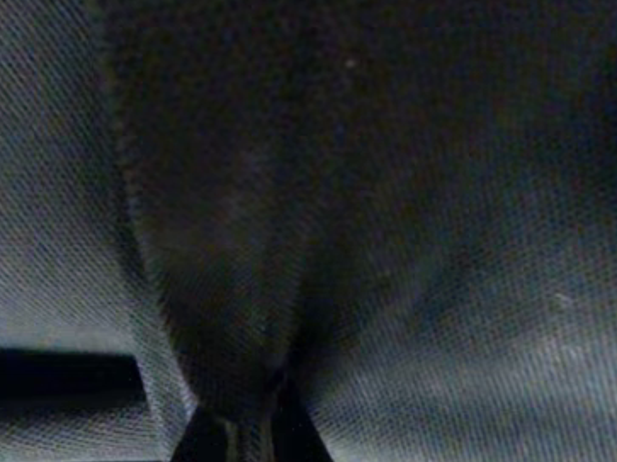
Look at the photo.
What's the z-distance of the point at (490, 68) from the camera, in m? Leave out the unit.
0.071
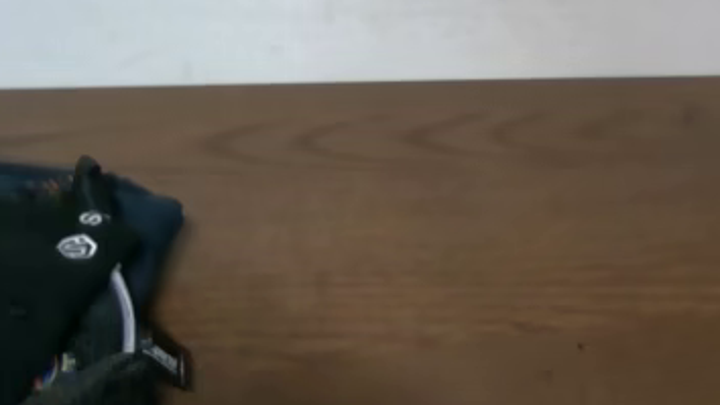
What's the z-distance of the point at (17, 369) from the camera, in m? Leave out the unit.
0.384
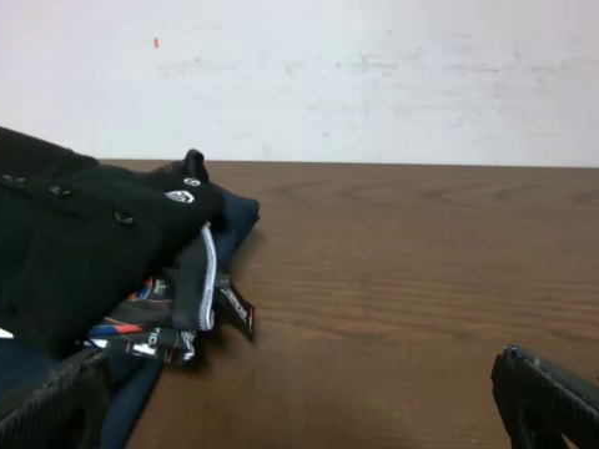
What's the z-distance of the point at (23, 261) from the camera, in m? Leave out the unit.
0.217
